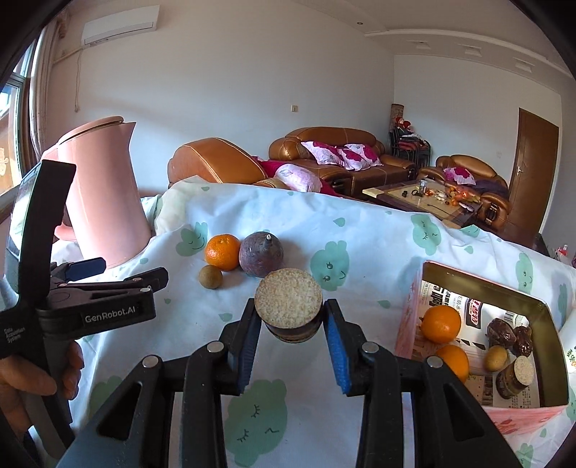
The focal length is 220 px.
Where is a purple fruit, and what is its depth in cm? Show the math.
Position in the image: (261, 249)
Endpoints: (240, 264), (281, 243)
Span in pixels = √((281 − 240)² + (264 − 243)²) = 46 px
Physical span ≈ 5.0 cm
Depth = focal length × physical span ÷ span in pixels = 220 × 5.0 ÷ 46 = 23.9 cm
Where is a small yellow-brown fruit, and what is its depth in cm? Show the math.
Position in the image: (208, 277)
Endpoints: (207, 288), (214, 266)
Span in pixels = √((214 − 207)² + (288 − 266)²) = 23 px
Physical span ≈ 2.5 cm
Depth = focal length × physical span ÷ span in pixels = 220 × 2.5 ÷ 23 = 23.9 cm
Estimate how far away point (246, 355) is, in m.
0.079
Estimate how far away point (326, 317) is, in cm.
10.5
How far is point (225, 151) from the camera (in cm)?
114.2
